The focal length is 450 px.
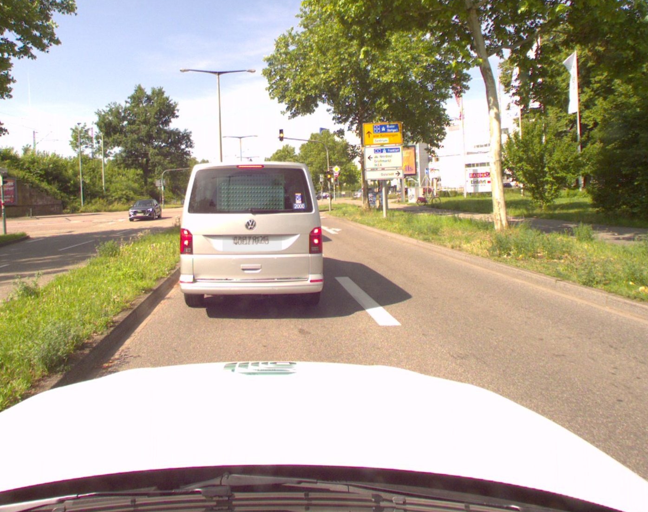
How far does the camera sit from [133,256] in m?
8.90

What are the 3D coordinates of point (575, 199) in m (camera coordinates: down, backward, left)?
(-3.58, -29.67, -14.76)

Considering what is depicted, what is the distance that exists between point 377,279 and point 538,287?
2.43 m

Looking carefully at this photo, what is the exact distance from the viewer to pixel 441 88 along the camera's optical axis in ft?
82.0

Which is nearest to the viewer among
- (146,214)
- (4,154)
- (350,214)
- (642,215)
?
(642,215)

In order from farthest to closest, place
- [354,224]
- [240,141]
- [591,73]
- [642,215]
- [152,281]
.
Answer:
1. [240,141]
2. [354,224]
3. [642,215]
4. [591,73]
5. [152,281]

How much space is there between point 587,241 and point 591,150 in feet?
43.9

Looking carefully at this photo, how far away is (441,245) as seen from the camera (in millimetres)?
12165

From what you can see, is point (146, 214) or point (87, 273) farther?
point (146, 214)

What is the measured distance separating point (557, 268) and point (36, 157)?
56.1 meters

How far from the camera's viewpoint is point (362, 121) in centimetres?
2682

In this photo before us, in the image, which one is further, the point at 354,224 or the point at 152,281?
the point at 354,224

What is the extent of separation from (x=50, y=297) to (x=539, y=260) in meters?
8.45

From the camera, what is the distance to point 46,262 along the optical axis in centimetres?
1071

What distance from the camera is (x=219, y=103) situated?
29.9 m

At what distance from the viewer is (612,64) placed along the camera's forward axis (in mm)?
12584

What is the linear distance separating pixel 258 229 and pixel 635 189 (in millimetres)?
17665

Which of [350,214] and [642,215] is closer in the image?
[642,215]

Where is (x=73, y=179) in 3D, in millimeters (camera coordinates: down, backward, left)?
(-8752, -49032, 29967)

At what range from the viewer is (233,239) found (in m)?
5.49

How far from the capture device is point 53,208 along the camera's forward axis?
4480 cm

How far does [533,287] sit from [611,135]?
1303 centimetres

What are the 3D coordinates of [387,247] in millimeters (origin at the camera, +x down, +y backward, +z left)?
(-281, -13067, -1636)
